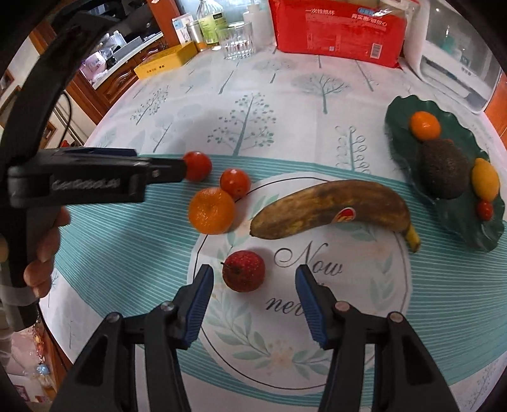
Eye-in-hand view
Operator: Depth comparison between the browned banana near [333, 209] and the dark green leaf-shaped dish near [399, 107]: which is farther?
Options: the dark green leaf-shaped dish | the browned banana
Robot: the dark green leaf-shaped dish
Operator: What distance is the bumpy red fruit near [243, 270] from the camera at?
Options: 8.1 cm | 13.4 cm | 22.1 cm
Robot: 13.4 cm
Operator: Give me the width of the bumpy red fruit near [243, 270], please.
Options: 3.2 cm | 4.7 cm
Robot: 3.2 cm
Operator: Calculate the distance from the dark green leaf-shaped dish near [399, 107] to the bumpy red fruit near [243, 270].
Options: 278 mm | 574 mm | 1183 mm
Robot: 278 mm
